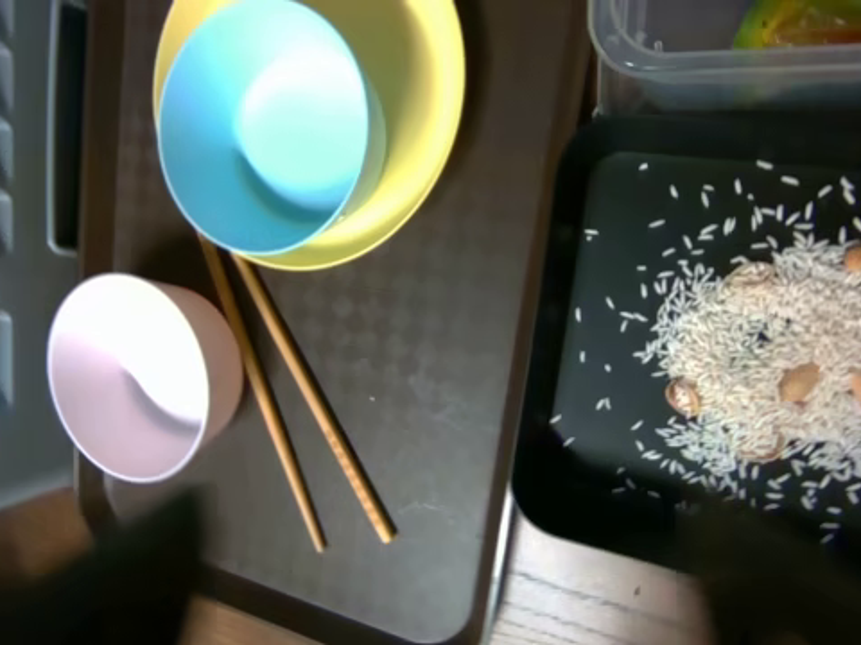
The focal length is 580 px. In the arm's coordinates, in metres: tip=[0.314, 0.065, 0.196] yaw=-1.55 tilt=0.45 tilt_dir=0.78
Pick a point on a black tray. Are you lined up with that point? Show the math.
Black tray: pixel (603, 500)
Where the gripper would land: (576, 349)
Offset right in the picture ≈ 0.015 m
Offset up in the picture ≈ -0.076 m
Picture right, in the arm's axes = (cos(yaw), sin(yaw)) = (cos(-1.55), sin(-1.55)) = (0.021, -1.000)
Picture up, in the arm's axes = (-sin(yaw), cos(yaw)) = (1.000, 0.021)
Move = offset right · picture right + offset up · picture up = 0.015 · (0.021, -1.000) + (-0.076) · (1.000, 0.021) = (-0.076, -0.017) m
Goal = tip + move = (0.314, 0.065) + (-0.076, -0.017) = (0.238, 0.048) m
Length of the move = √((-0.076)² + (-0.017)²) = 0.078 m
Lined up (within 0.02 m)? 0.078 ≥ 0.02, so no
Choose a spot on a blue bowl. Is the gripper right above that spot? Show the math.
Blue bowl: pixel (264, 104)
Where the gripper would land: (576, 349)
Offset right in the picture ≈ -0.174 m
Offset up in the picture ≈ 0.131 m
Picture right, in the arm's axes = (cos(yaw), sin(yaw)) = (cos(-1.55), sin(-1.55)) = (0.021, -1.000)
Picture up, in the arm's axes = (-sin(yaw), cos(yaw)) = (1.000, 0.021)
Move = offset right · picture right + offset up · picture up = -0.174 · (0.021, -1.000) + 0.131 · (1.000, 0.021) = (0.127, 0.177) m
Goal = tip + move = (0.314, 0.065) + (0.127, 0.177) = (0.441, 0.242) m
Length of the move = √(0.127² + 0.177²) = 0.218 m
Lined up (within 0.02 m)? 0.218 ≥ 0.02, so no
